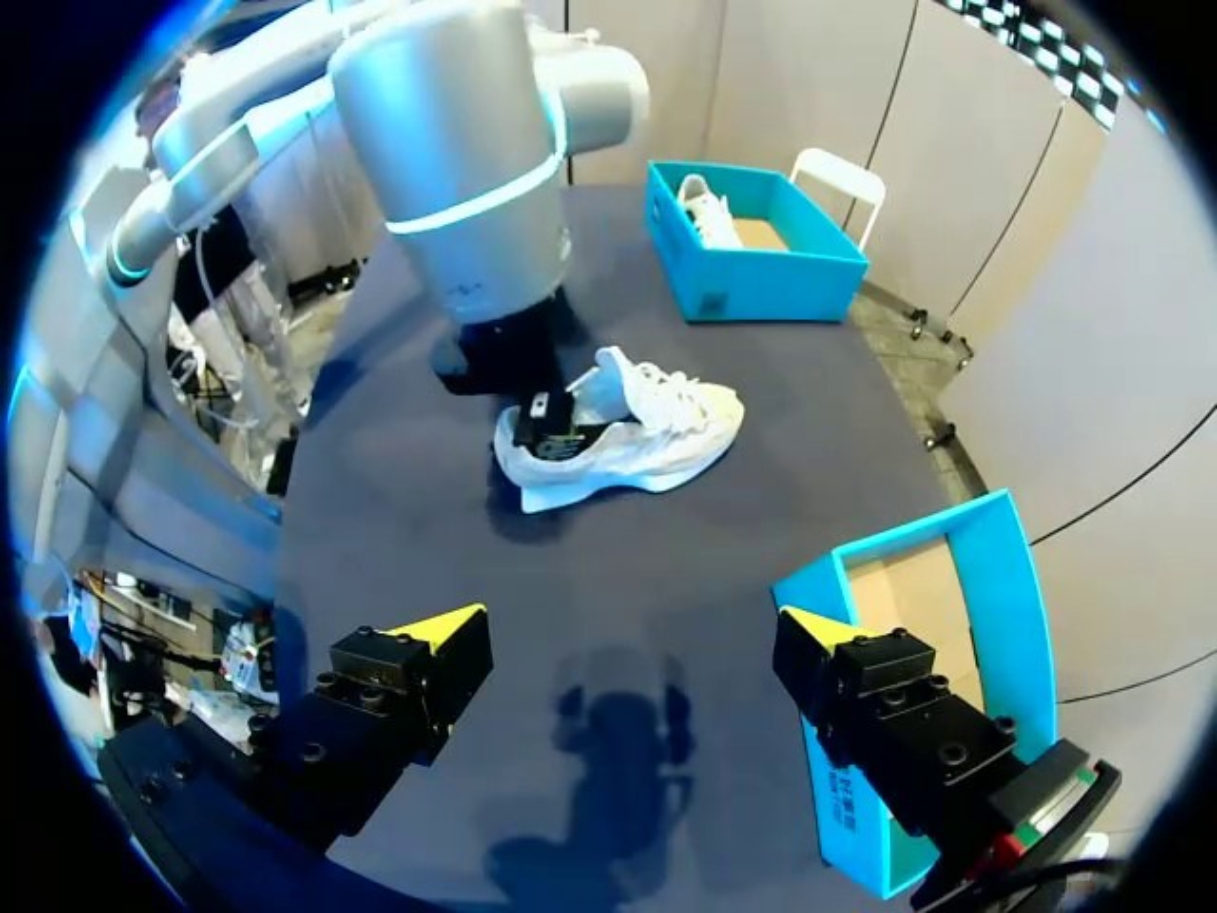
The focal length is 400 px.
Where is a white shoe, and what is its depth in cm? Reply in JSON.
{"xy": [674, 423], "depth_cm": 41.8}
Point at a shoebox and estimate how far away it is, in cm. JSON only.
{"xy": [795, 271], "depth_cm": 51.6}
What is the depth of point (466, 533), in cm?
42.7
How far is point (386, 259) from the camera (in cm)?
68.3
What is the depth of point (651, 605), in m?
0.403
